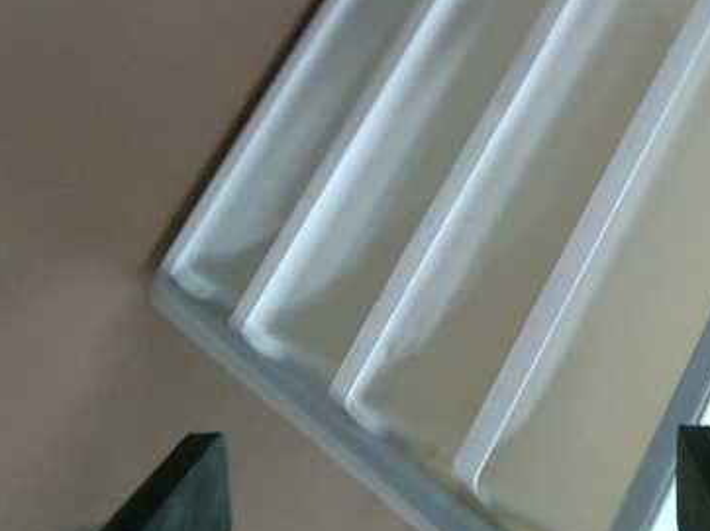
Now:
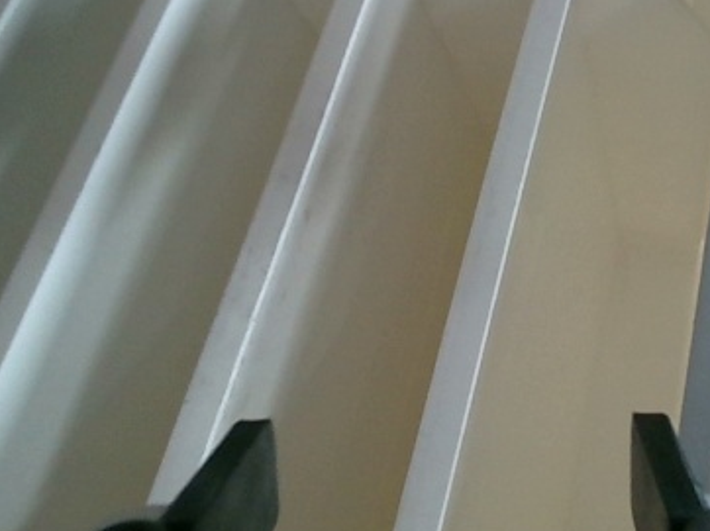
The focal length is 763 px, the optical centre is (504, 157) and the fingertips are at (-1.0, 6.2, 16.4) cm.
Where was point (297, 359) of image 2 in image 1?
[492, 231]
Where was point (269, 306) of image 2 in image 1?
[478, 189]
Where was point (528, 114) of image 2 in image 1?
[674, 79]
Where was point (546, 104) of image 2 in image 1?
[692, 76]
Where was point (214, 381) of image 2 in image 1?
[430, 231]
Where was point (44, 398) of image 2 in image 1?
[341, 227]
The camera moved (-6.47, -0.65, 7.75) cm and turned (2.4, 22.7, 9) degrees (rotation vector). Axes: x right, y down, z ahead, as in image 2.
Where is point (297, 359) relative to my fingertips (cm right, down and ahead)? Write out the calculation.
Match in image 1: (492, 231)
Lens distortion: small
Corrected for the turn = (492, 231) rotated by (-2.4, -22.7, -9) degrees = (187, 298)
Parallax in x = 187 - 297 = -110 px
Pixels from centre = 187 - 504 = -317 px
Depth = (focal length * move right - pixels from centre * move ahead) / parallax = (763 * (-6.47) - (-317) * 7.75) / (-110) = (-4936.61 - (-2456.75)) / (-110) = -2479.86 / (-110) = 22.5 cm
Right of the camera = (x - centre x) * depth / focal length = (297 - 504) * 22.5 / 763 = -6.1 cm
Down from the camera = (y - centre y) * depth / focal length = (359 - 157) * 22.5 / 763 = 6.0 cm
From the fingertips = (right, down, depth) - fingertips = (-6.1, 6.0, 22.5) - (-1.0, 6.2, 16.4) = (-5.1, -0.2, 6.1) cm
If I closed now, would that point be between the fingertips? no
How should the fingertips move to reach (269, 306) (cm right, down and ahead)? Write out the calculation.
Match in image 1: (478, 189)
Lens distortion: small
Corrected for the turn = (478, 189) rotated by (-2.4, -22.7, -9) degrees = (164, 256)
Parallax in x = 164 - 269 = -105 px
Pixels from centre = 164 - 504 = -340 px
Depth = (focal length * move right - pixels from centre * move ahead) / parallax = (763 * (-6.47) - (-340) * 7.75) / (-105) = (-4936.61 - (-2635)) / (-105) = -2301.61 / (-105) = 21.9 cm
Right of the camera = (x - centre x) * depth / focal length = (269 - 504) * 21.9 / 763 = -6.7 cm
Down from the camera = (y - centre y) * depth / focal length = (306 - 157) * 21.9 / 763 = 4.3 cm
From the fingertips = (right, down, depth) - fingertips = (-6.7, 4.3, 21.9) - (-1.0, 6.2, 16.4) = (-5.7, -1.9, 5.5) cm
If I closed now, would that point be between the fingertips? no
